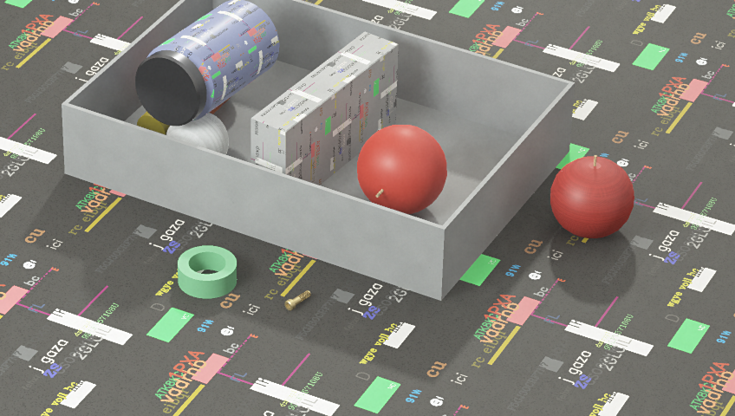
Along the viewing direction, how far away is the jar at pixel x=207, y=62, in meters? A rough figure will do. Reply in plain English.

I'd estimate 2.6 m.

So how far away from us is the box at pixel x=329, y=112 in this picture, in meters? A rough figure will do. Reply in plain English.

That's 2.6 m.

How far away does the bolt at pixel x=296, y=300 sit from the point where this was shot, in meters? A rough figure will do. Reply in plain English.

Roughly 2.5 m from the viewpoint.

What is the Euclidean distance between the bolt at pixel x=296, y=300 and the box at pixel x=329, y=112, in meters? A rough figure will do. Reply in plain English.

Approximately 0.2 m.

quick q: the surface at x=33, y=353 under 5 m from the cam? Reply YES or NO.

YES.

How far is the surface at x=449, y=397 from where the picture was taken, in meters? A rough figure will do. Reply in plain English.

About 2.4 m.

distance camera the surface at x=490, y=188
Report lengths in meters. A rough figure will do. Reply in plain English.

Looks like 2.5 m.

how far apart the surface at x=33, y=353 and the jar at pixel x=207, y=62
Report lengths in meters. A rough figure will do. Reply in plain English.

Approximately 0.3 m.

